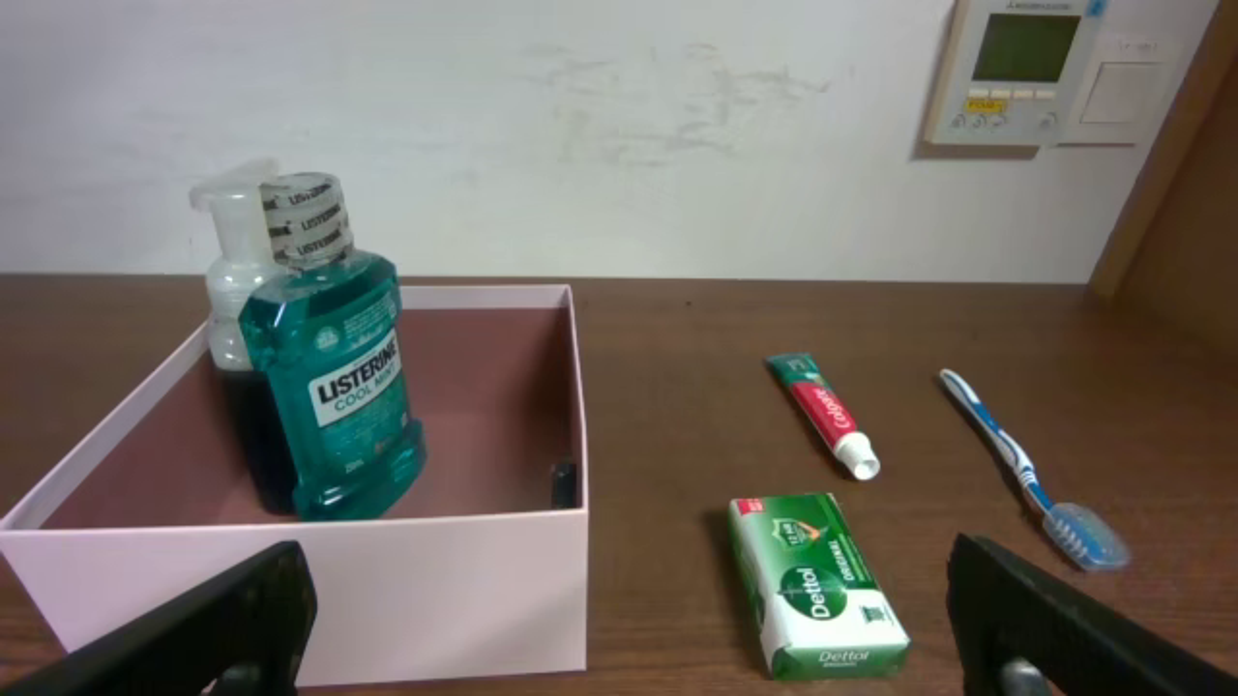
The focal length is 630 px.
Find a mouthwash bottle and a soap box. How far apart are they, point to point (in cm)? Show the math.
Mouthwash bottle: pixel (320, 316), depth ~ 26.2 cm
Soap box: pixel (826, 621), depth ~ 25.5 cm
Offset in the image plane ~ 24.5 cm
Depth offset = 26.2 - 25.5 = 0.7 cm
Distance = sqrt(offset in the image plane**2 + depth offset**2) = sqrt(24.5**2 + 0.7**2) = 24.5 cm
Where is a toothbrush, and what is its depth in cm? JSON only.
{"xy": [1090, 542], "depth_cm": 31.9}
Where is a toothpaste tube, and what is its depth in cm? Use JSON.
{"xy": [794, 366], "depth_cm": 46.4}
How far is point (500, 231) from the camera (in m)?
0.604
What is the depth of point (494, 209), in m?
0.594
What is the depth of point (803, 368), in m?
0.458
